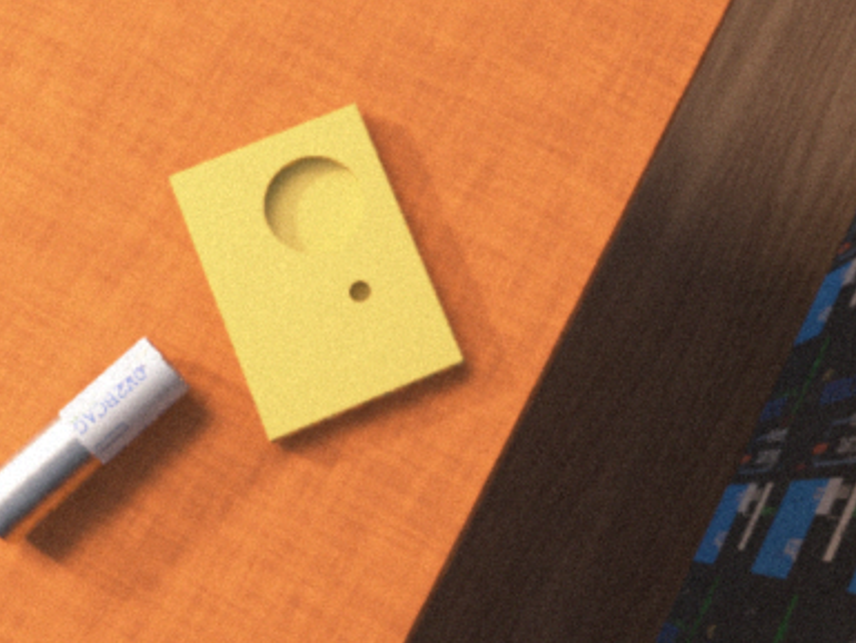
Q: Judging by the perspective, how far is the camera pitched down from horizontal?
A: 82 degrees
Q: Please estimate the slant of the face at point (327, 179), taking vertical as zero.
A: 90 degrees
